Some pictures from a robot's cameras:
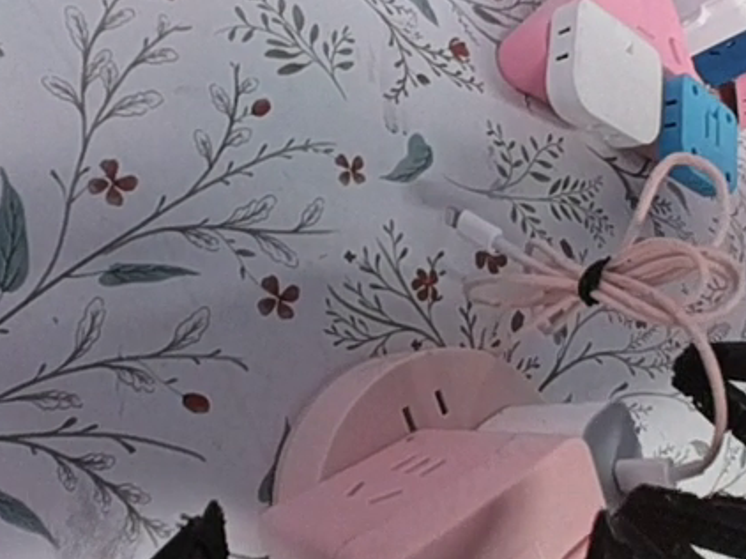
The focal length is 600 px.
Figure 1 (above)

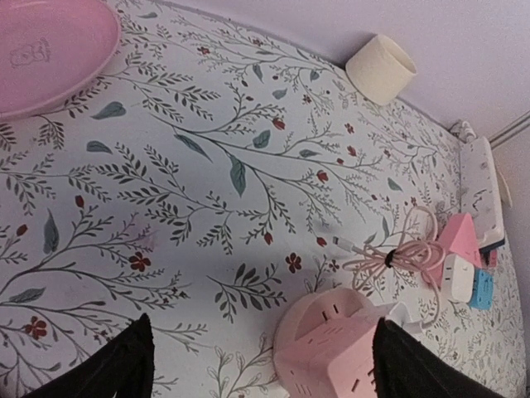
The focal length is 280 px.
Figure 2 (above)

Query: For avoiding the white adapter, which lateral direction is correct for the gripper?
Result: Left
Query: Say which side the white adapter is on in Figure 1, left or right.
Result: Right
